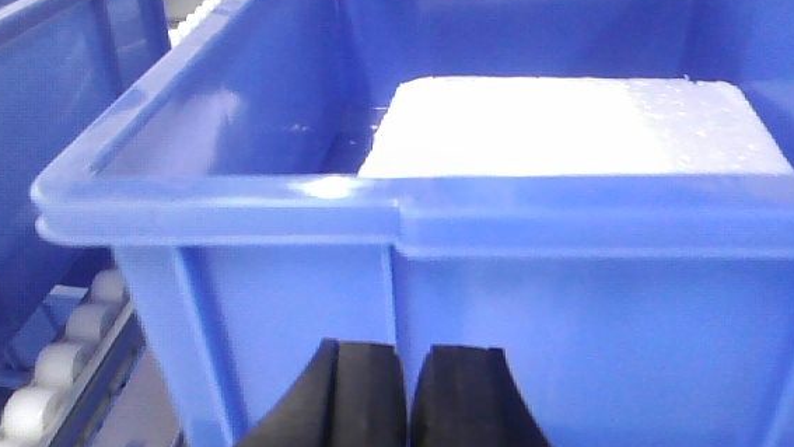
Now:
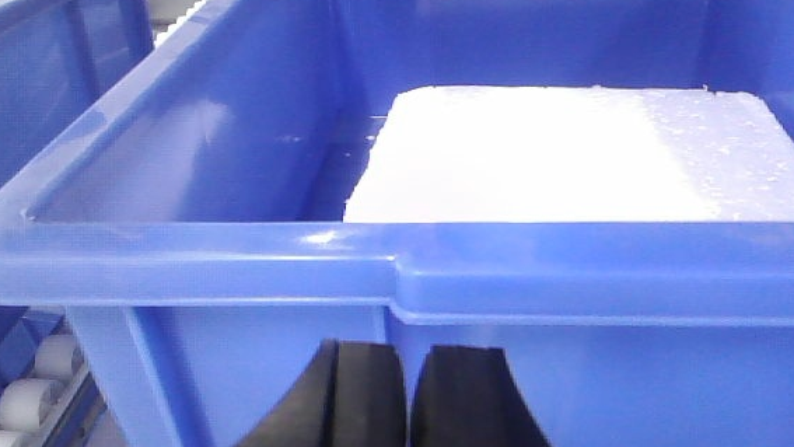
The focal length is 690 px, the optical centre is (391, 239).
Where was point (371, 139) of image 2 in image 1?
[374, 128]
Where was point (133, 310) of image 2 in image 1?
[178, 250]
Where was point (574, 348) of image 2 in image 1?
[552, 284]
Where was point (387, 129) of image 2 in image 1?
[390, 115]
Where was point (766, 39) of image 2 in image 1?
[744, 33]
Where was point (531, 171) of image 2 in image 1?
[523, 153]
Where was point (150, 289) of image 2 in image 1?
[195, 230]
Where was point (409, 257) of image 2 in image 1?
[412, 201]
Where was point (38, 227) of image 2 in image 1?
[100, 180]
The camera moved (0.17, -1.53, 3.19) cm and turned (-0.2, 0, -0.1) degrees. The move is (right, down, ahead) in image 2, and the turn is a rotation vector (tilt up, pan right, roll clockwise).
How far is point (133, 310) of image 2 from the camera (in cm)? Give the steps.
Same point in image 1: (178, 250)
Lens distortion: small
Without the rotation = (178, 250) rotated by (0.2, 0, 0.1) degrees = (178, 247)
Parallax in y = 247 - 310 = -63 px
Pixels from centre = 247 - 239 = 8 px
Depth = (focal length * move down - pixels from centre * move ahead) / parallax = (690 * (-1.53) - 8 * 3.19) / (-63) = (-1055.7 - 25.52) / (-63) = -1081.22 / (-63) = 17.2 cm
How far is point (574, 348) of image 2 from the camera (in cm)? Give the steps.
Same point in image 1: (552, 284)
Lens distortion: small
Without the rotation = (552, 284) rotated by (0.2, 0, 0.1) degrees = (552, 282)
Parallax in y = 282 - 348 = -66 px
Pixels from centre = 282 - 239 = 43 px
Depth = (focal length * move down - pixels from centre * move ahead) / parallax = (690 * (-1.53) - 43 * 3.19) / (-66) = (-1055.7 - 137.17) / (-66) = -1192.87 / (-66) = 18.1 cm
